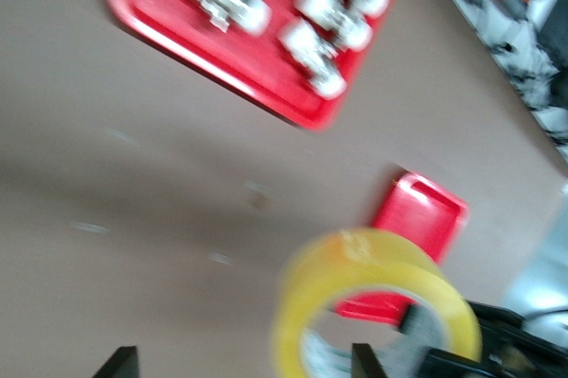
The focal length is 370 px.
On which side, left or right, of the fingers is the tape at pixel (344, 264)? Right.
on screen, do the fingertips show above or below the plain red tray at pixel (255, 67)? Below.
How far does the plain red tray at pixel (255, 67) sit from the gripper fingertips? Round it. Roughly 44 cm.
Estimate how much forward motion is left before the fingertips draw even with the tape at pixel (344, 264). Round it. Roughly 13 cm.
